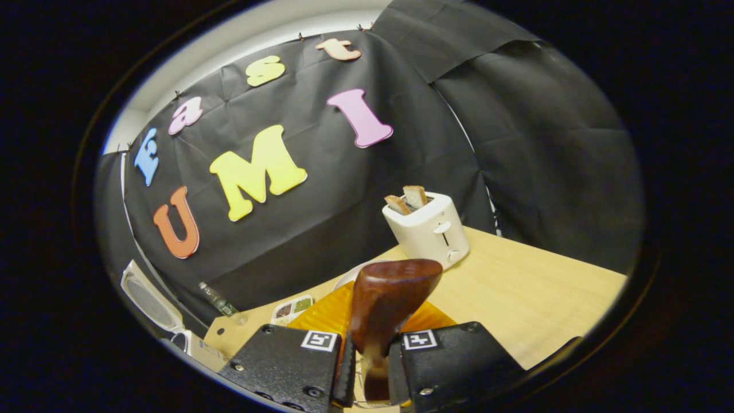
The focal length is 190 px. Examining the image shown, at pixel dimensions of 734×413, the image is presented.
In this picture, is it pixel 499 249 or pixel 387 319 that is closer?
pixel 387 319

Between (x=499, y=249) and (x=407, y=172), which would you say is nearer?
(x=499, y=249)

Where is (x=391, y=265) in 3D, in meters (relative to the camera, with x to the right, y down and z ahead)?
(0.009, 0.026, 0.074)

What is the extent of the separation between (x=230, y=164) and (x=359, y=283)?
787mm

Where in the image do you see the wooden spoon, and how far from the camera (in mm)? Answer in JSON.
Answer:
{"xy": [390, 304], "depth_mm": 62}

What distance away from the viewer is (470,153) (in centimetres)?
78.3

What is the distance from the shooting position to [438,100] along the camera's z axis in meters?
0.736

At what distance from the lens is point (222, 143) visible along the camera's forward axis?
0.549 m

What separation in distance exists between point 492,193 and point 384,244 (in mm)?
624

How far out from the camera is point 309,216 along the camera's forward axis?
64.2 centimetres

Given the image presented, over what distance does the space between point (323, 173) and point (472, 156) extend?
0.710 m

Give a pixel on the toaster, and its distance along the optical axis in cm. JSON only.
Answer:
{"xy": [427, 229], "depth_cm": 33.2}

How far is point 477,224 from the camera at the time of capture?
823 mm

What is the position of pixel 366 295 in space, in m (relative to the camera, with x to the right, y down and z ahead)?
(-0.001, 0.036, 0.063)

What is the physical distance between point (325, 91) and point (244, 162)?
1.603 ft

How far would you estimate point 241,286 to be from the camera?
0.541 m

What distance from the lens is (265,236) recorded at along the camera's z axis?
0.602m

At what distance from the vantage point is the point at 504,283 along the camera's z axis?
0.785 ft

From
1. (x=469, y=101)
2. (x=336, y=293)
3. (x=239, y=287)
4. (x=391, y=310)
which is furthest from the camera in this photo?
(x=469, y=101)
